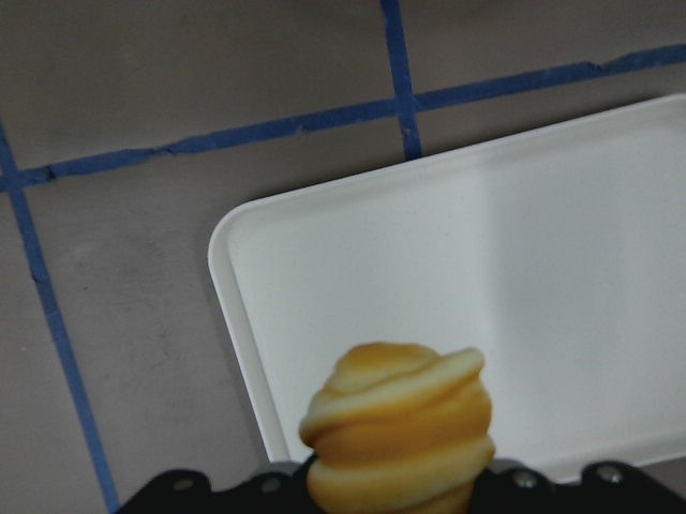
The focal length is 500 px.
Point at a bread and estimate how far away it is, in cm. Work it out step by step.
Pixel: (397, 423)
Edge pixels: (300, 428), (487, 428)
Span in pixels = 487 − 300 = 187 px
Physical span ≈ 4.5 cm
Depth = focal length × physical span / span in pixels = 500 × 4.5 / 187 = 12.0 cm
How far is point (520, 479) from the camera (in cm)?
11.1
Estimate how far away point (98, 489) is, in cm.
33.5
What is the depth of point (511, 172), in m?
0.285
